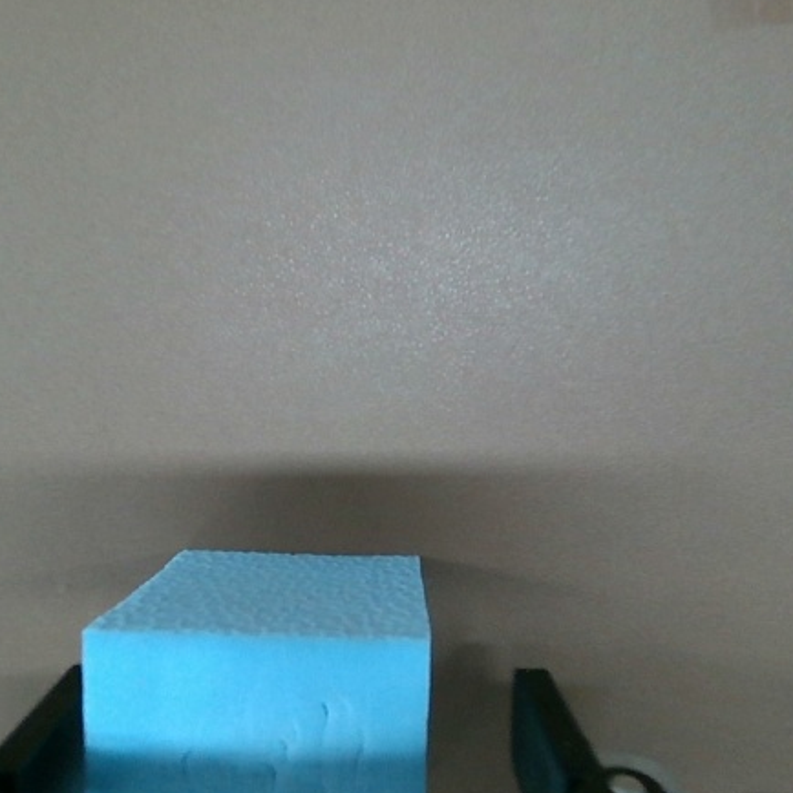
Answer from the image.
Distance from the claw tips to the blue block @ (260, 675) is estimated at 56 millimeters.
